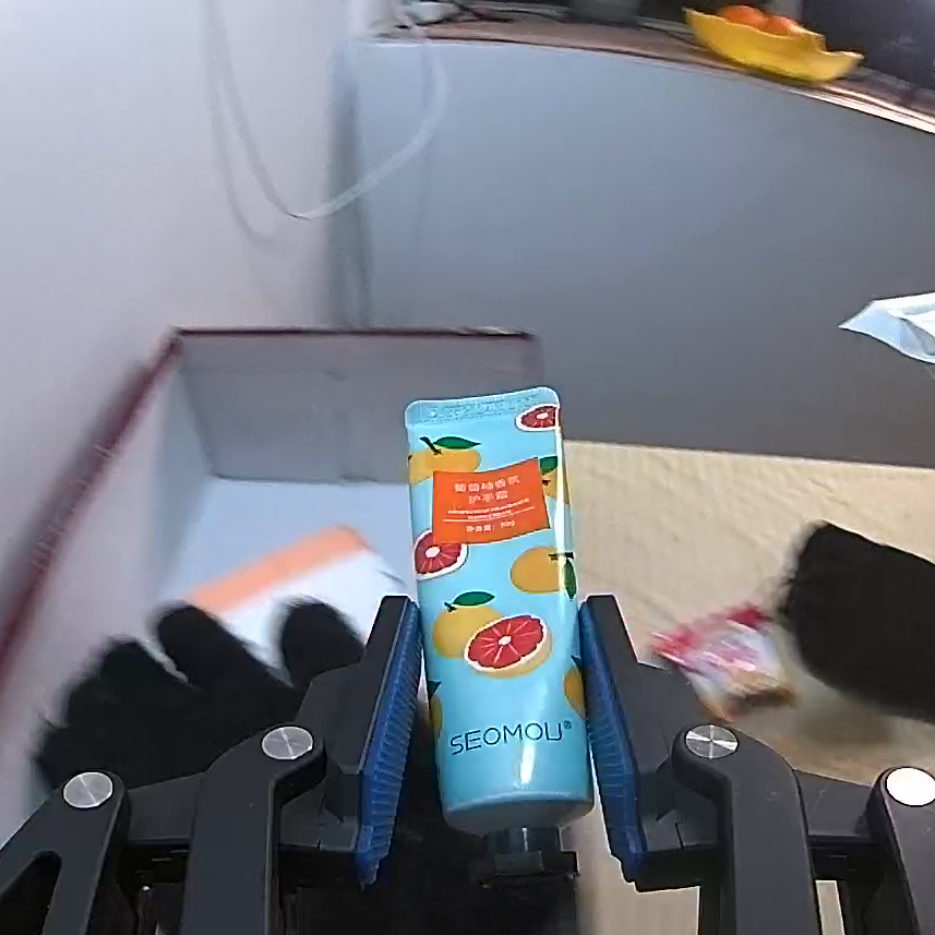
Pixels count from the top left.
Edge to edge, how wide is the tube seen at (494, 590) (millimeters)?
In reality, the tube seen at (494, 590) is 29 millimeters wide.
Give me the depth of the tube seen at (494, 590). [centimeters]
Seen from the camera, the tube seen at (494, 590) lies at a depth of 12.0 centimeters.
